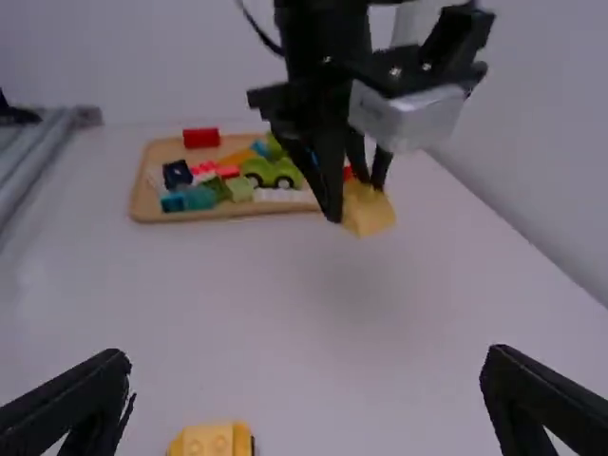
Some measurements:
Which horizontal and vertical shift centers the end effector on the paler yellow block at [216, 439]? Answer in a sentence.
Answer:
6.0 centimeters left and 15.6 centimeters down should do it.
What distance is the pale yellow block at [368, 216] from the robot's fingertips? Tell me briefly.
Answer:
About 18.2 centimeters.
Robot self-check: advance 3.6 centimeters in gripper direction; still short of the paler yellow block at [216, 439]? Write 1 for yes and 0 for no.
Answer:
1
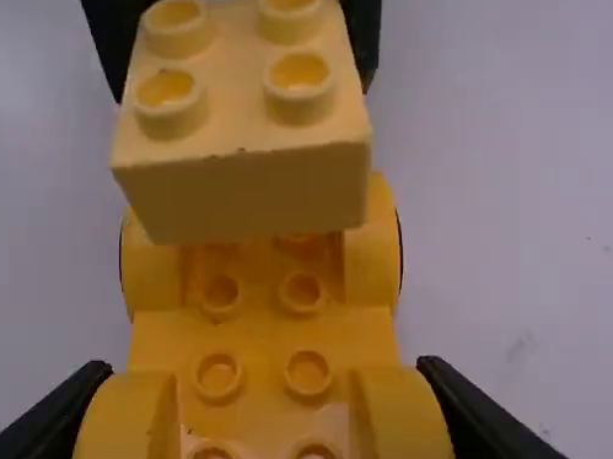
Which horizontal and vertical shift centers the end effector on the paler yellow block at [243, 133]? Answer in a sentence.
Answer:
0.3 centimeters left and 5.5 centimeters up should do it.
